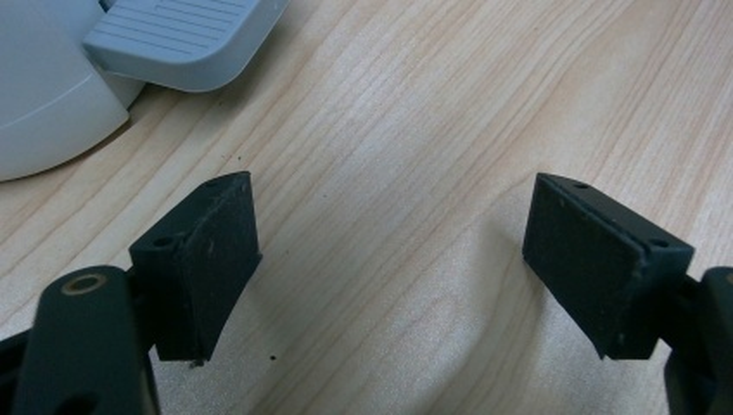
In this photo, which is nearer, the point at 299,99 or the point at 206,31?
the point at 206,31

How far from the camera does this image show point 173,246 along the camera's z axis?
6.3 centimetres

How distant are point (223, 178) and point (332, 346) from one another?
0.048m

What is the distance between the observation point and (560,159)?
11.6 centimetres

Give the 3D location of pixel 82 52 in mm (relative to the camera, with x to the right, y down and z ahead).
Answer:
(-70, -38, 92)

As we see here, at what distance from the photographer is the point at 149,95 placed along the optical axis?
0.405ft

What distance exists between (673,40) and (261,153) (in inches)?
6.10

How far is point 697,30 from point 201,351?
196mm

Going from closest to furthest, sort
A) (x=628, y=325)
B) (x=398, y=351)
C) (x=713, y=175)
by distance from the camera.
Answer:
(x=628, y=325) → (x=398, y=351) → (x=713, y=175)

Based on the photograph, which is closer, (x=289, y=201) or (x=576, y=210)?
(x=576, y=210)

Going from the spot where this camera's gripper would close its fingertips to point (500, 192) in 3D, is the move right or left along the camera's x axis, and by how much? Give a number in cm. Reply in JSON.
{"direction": "right", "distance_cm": 2.9}

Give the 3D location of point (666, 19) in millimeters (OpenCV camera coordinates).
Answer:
(116, -72, 143)

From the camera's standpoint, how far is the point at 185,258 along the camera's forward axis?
0.064m

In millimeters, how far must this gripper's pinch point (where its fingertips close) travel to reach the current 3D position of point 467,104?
48

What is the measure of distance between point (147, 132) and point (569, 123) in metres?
0.136

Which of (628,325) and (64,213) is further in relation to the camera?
(64,213)

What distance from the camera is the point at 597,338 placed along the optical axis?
0.065 metres

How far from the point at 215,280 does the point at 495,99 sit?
10.3 centimetres

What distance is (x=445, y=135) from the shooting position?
0.119 meters

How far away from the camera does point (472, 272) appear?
3.95 inches

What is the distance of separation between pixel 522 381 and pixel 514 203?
0.156ft

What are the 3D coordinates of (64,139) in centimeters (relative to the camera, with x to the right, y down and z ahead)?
(-8.3, -1.9, 10.3)

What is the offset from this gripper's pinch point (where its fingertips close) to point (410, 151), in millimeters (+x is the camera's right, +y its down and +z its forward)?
(3, -24, 3)

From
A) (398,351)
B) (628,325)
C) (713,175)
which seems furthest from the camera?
(713,175)

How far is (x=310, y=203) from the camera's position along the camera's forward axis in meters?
0.108

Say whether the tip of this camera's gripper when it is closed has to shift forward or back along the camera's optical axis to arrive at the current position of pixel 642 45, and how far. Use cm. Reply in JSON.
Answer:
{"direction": "forward", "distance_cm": 2.5}

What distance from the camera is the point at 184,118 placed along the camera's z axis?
12.0cm
